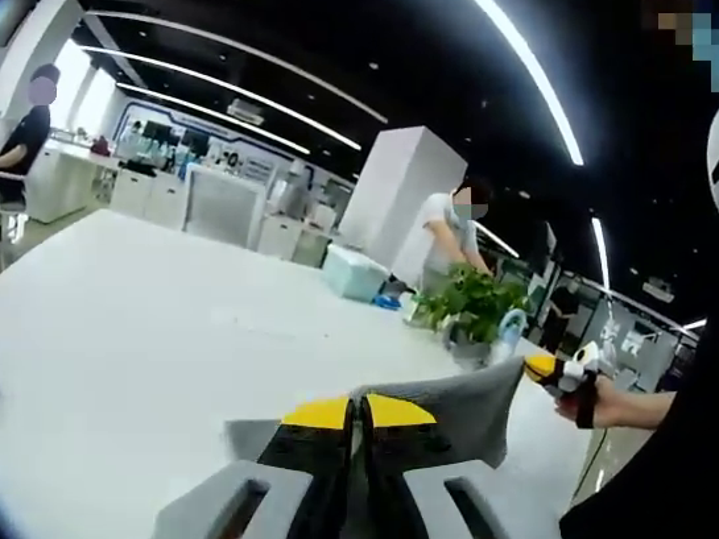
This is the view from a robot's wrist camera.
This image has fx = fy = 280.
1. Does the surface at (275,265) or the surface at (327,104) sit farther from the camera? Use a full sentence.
As for the surface at (275,265) and the surface at (327,104), the farther away is the surface at (327,104).
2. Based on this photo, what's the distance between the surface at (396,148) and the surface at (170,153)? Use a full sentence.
Between the surface at (396,148) and the surface at (170,153), the distance is 14.1 ft.
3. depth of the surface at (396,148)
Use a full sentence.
The range from the camera to the surface at (396,148) is 12.1 ft.
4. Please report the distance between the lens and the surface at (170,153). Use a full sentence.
In camera coordinates, the surface at (170,153) has a depth of 13.8 ft.
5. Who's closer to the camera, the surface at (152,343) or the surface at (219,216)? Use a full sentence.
Of the surface at (219,216) and the surface at (152,343), the one nearer the lens is the surface at (152,343).
